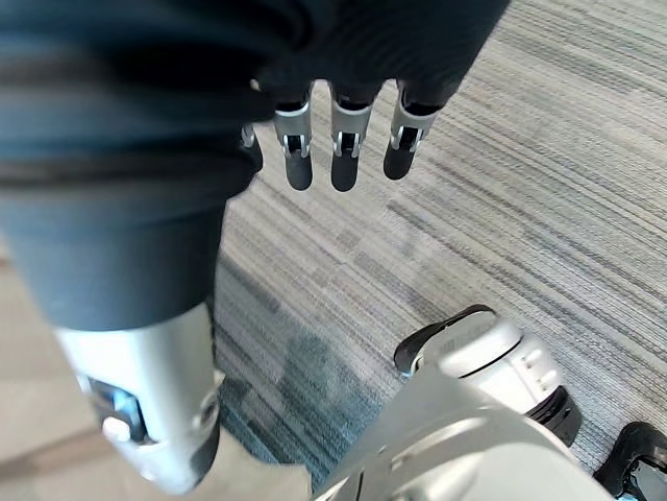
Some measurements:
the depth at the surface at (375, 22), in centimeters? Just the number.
5.8
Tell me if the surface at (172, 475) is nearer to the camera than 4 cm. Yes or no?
No.
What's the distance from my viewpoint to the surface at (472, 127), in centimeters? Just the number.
55.6
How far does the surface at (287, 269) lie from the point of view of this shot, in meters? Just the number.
0.632
